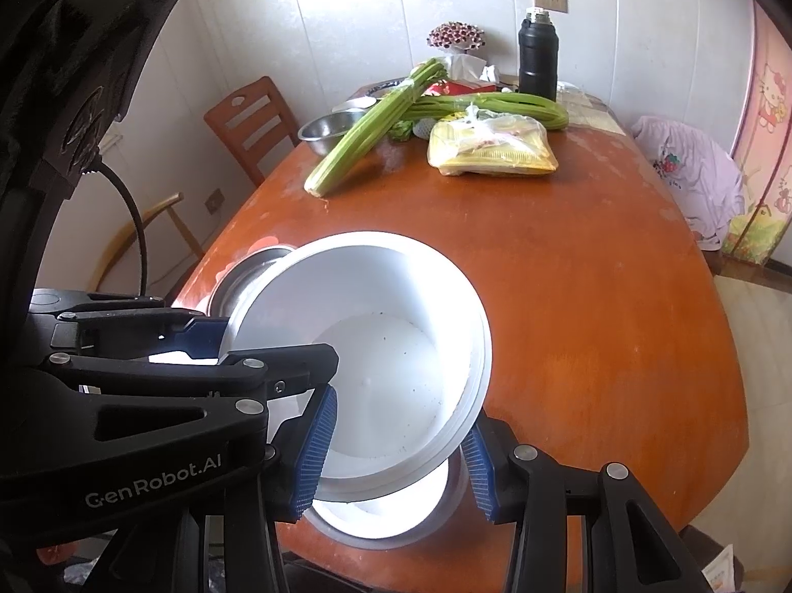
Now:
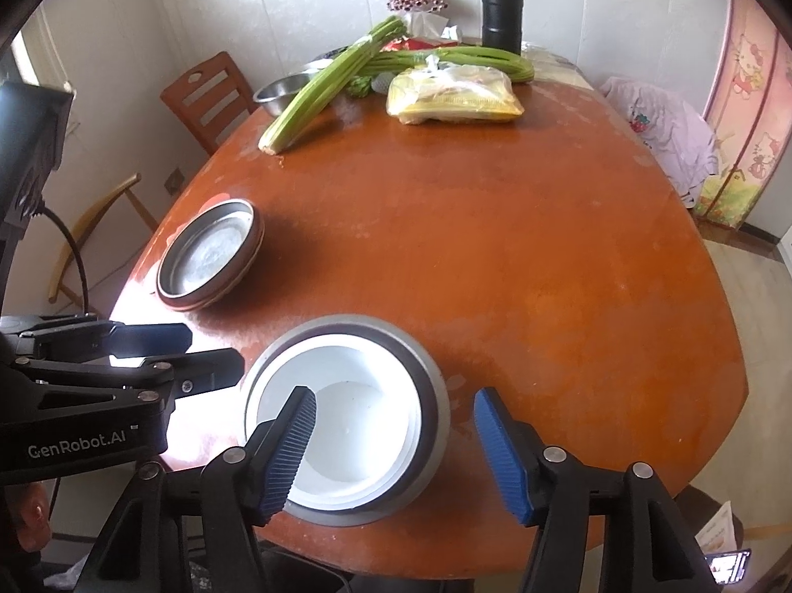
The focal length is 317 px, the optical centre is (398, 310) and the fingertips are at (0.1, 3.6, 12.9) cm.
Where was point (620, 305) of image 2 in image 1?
[631, 371]
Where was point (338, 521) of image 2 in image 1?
[365, 544]
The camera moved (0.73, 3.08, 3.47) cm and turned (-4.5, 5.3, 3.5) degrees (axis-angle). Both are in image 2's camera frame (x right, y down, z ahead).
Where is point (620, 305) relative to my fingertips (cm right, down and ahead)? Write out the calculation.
Match in image 1: (631, 371)
Lens distortion: too large to triangulate
Depth by eye ≈ 25.2 cm
Right of the camera ≈ 21.6 cm
Down from the camera ≈ -0.5 cm
From the fingertips = (right, down, depth) - fingertips = (21.6, -0.5, 25.2) - (0.1, 3.6, 12.9) = (21.5, -4.1, 12.3) cm
Between the fingers? no
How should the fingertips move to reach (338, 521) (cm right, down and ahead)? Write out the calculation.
Match in image 1: (365, 544)
Lens distortion: too large to triangulate
Depth by eye ≈ 15.3 cm
Right of the camera ≈ -3.5 cm
Down from the camera ≈ 12.4 cm
From the fingertips = (right, down, depth) - fingertips = (-3.5, 12.4, 15.3) - (0.1, 3.6, 12.9) = (-3.6, 8.8, 2.4) cm
Between the fingers? no
